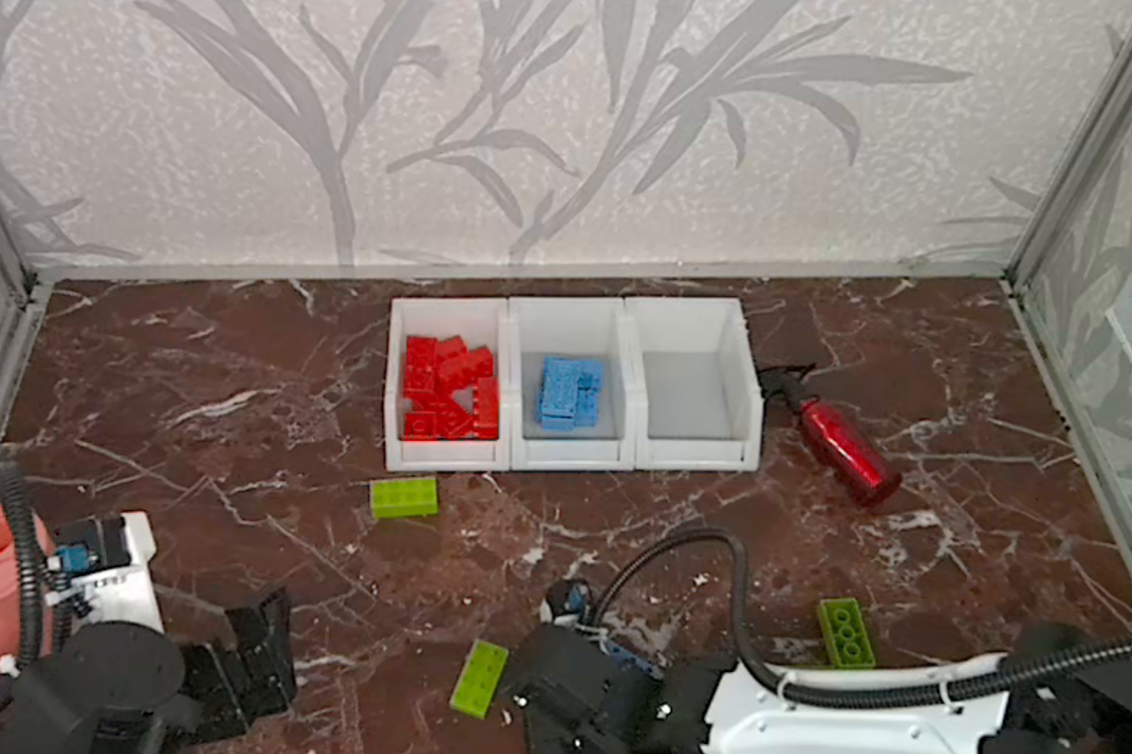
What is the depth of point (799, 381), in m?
1.109
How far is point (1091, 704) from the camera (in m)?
0.509
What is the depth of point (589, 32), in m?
1.041
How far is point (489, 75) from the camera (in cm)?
108.0
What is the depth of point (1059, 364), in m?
1.204
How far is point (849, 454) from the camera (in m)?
1.038
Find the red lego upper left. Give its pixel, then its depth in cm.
(456, 399), 109.3 cm
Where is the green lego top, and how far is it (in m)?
(390, 500), 1.018 m
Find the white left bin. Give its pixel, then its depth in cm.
(470, 319), 110.6 cm
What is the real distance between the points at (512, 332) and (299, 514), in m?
0.279
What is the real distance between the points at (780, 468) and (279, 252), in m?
0.621
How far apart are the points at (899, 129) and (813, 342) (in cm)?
24.4
